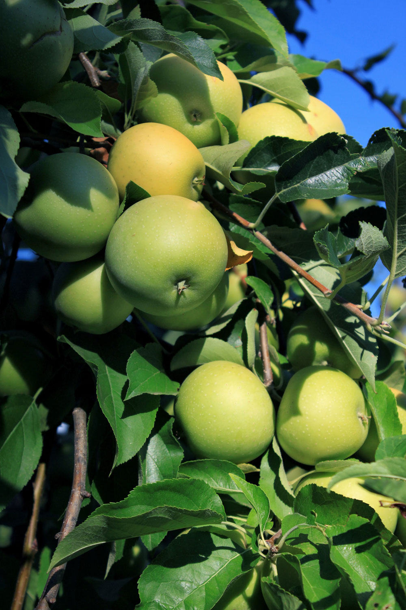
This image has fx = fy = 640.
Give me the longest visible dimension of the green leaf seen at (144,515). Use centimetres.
9.2 cm

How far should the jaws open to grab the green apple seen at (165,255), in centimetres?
7.3 cm

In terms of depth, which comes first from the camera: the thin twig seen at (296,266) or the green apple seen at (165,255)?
the green apple

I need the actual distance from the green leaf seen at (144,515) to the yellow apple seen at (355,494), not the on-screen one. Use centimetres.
15.3 cm

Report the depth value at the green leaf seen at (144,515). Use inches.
13.6 in

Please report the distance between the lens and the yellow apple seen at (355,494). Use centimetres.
42.3 cm

